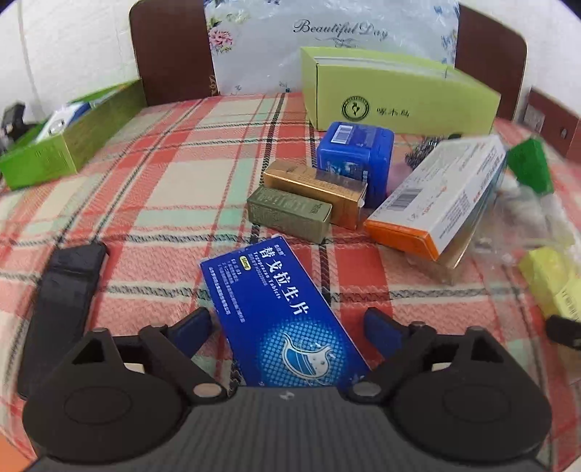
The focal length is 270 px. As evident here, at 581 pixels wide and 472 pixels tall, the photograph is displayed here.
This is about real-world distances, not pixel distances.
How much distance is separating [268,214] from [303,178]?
0.039 metres

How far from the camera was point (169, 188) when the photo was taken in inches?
9.70

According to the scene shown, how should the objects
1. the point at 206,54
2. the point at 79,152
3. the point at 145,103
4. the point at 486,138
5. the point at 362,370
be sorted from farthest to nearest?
the point at 145,103 → the point at 206,54 → the point at 79,152 → the point at 486,138 → the point at 362,370

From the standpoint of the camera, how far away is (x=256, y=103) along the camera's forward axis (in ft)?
1.305

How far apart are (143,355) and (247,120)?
34.2 centimetres

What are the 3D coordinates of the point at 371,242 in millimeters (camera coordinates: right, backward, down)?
(63, -194, -3)

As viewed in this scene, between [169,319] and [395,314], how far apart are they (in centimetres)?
13.9

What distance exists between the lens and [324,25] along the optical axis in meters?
0.358

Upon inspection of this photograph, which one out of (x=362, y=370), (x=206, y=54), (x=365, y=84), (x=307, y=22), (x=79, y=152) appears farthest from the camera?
(x=206, y=54)

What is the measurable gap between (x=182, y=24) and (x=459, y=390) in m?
0.590

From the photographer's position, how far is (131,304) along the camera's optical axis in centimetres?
16.1

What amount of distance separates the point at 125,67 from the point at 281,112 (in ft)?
1.285

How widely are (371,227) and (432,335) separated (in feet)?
0.343

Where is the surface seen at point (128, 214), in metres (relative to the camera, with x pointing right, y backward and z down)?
(-0.150, -0.223, -0.030)

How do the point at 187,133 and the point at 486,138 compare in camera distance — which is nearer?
the point at 486,138

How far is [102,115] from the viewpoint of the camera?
1.073ft

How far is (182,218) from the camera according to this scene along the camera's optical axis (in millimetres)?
217

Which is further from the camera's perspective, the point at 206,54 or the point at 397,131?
the point at 206,54

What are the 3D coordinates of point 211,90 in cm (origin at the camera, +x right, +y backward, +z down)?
(-15.0, -45.9, -30.7)

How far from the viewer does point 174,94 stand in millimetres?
460

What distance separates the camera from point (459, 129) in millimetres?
277

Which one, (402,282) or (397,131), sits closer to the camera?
(402,282)

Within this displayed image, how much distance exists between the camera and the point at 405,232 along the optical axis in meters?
0.146
